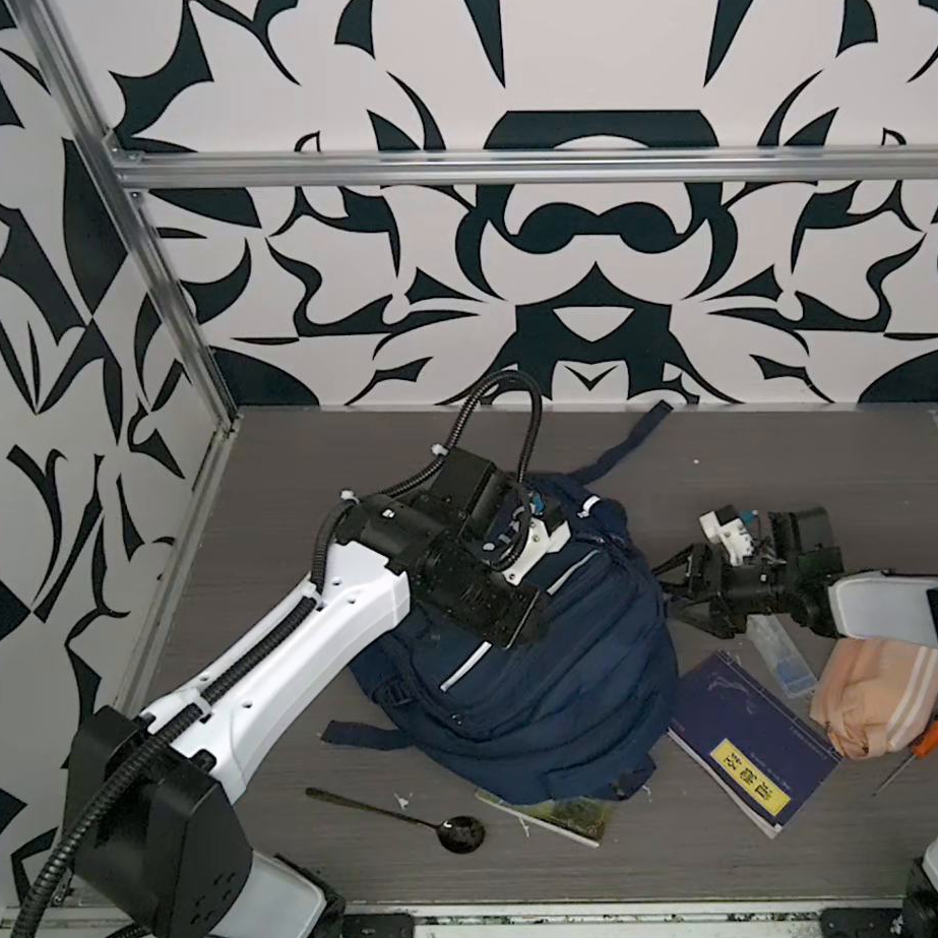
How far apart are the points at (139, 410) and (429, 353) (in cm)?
41.8
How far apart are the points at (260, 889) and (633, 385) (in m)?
0.907
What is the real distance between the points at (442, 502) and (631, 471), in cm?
59.6
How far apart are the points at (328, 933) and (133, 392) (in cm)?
74.3
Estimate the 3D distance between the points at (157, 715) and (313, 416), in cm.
88.2
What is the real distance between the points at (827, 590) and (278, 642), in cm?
51.3
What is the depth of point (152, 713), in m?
0.445
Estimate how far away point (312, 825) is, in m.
0.857
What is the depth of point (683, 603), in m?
0.973
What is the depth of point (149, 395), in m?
1.075
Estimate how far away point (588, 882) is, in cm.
80.4
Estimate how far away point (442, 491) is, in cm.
64.3
